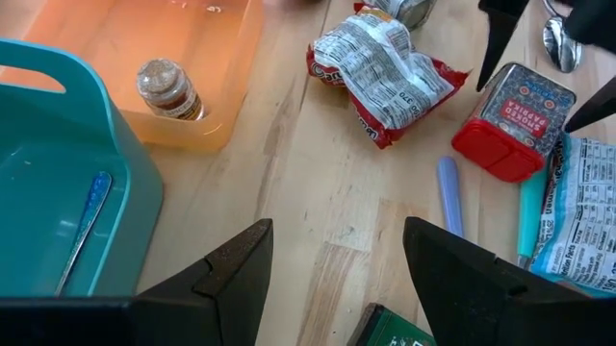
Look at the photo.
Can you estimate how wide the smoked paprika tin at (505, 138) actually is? 2.7 in
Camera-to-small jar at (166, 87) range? 9.4 in
